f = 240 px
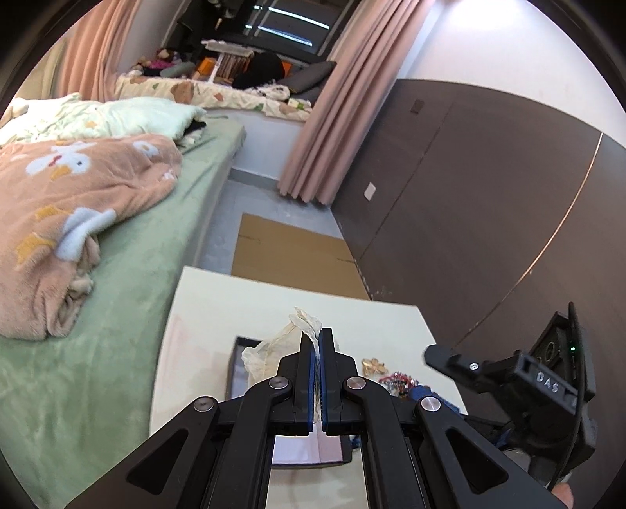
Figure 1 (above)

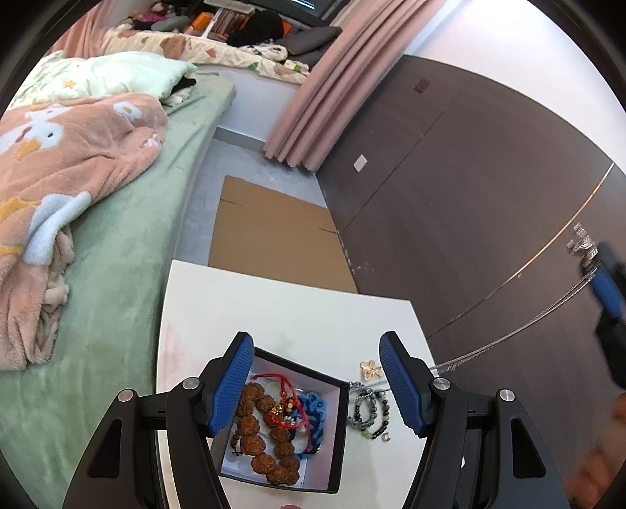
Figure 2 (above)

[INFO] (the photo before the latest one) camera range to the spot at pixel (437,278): 825 millimeters.
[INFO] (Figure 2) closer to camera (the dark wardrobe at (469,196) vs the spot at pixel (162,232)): The spot at pixel (162,232).
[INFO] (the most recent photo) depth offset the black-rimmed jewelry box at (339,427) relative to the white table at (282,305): -120 millimeters.
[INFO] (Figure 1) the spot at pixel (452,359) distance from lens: 137 millimeters.
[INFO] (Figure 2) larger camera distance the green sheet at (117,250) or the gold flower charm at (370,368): The gold flower charm.
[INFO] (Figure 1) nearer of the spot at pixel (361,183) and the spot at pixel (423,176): The spot at pixel (423,176).
